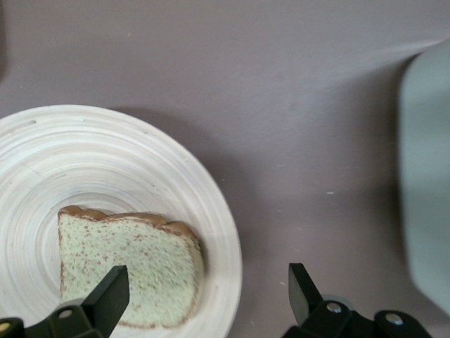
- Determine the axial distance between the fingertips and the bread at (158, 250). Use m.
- 0.089 m.
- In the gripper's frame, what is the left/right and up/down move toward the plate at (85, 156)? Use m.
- Left by 0.123 m; up by 0.061 m.
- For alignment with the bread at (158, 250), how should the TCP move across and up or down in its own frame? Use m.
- Left by 0.052 m; down by 0.026 m.
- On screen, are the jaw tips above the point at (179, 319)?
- Yes.
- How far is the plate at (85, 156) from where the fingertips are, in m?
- 0.171 m.
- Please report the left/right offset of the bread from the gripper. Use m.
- Left by 0.052 m.
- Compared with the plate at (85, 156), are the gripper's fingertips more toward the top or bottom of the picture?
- Bottom.
